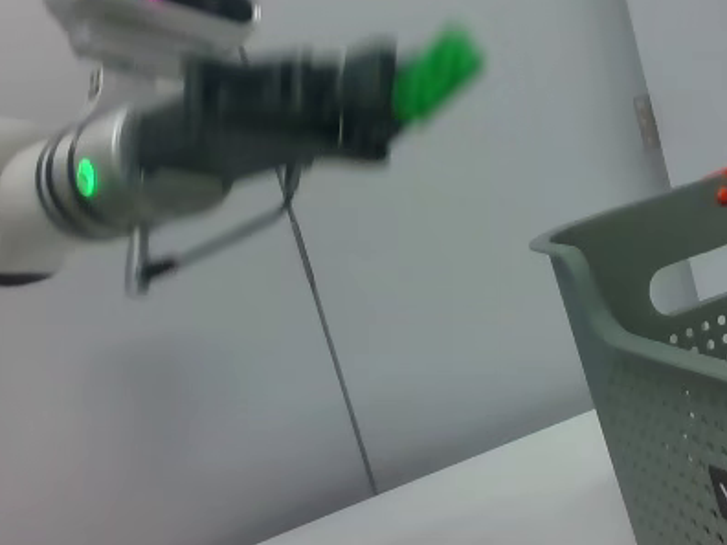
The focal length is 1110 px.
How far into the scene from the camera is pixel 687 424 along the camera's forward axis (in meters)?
0.44

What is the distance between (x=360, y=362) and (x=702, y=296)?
0.29 meters

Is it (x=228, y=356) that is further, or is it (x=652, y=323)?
(x=228, y=356)

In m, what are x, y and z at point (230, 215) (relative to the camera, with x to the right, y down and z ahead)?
(-0.098, -0.042, 0.822)

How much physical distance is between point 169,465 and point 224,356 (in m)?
0.09

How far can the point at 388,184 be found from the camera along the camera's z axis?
0.85 meters

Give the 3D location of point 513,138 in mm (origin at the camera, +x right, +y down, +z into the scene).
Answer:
(118, -106, 869)

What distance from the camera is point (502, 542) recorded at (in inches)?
27.64

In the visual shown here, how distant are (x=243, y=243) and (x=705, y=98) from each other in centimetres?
35.5

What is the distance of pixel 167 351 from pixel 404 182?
0.22 metres

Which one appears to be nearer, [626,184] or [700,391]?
[700,391]

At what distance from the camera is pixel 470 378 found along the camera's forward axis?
34.82 inches

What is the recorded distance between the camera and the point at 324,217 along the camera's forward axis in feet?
2.76

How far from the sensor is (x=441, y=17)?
0.84 metres

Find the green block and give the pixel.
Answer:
[434,79]

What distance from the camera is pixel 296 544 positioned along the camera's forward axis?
80.1 cm

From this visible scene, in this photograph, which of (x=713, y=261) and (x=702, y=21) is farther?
(x=713, y=261)

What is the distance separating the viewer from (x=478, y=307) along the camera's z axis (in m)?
0.88
